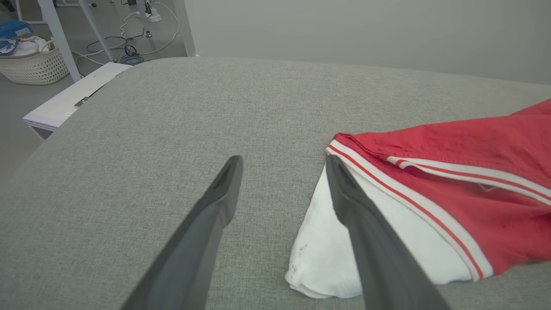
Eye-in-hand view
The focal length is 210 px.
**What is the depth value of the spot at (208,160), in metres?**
about 0.210 metres

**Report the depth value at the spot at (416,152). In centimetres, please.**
about 19.5 centimetres

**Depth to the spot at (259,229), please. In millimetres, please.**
about 168 millimetres

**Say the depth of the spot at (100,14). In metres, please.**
about 1.625 metres

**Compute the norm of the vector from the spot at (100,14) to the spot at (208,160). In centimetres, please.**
about 224.4 centimetres

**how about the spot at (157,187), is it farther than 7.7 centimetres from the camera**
yes

